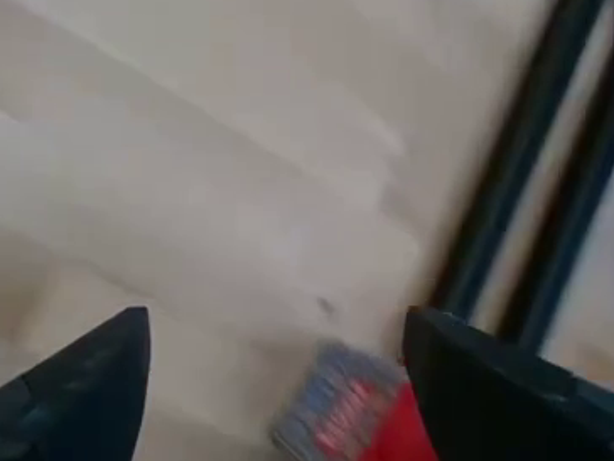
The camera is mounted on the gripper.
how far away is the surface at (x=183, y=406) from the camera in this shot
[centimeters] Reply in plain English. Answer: Measured from the camera, the surface at (x=183, y=406) is 27.1 cm away.
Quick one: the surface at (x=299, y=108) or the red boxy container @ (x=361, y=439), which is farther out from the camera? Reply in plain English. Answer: Of the red boxy container @ (x=361, y=439) and the surface at (x=299, y=108), the more remote from the camera is the surface at (x=299, y=108).
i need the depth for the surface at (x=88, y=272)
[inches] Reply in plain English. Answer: The distance between the lens and the surface at (x=88, y=272) is 9.9 in.
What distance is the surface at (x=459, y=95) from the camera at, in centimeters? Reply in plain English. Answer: Relative to the camera, the surface at (x=459, y=95) sits at a depth of 33.7 cm.
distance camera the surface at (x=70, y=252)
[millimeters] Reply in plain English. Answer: Along the camera's viewing axis, the surface at (x=70, y=252) is 247 mm out.
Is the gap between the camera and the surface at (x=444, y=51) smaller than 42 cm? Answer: Yes.
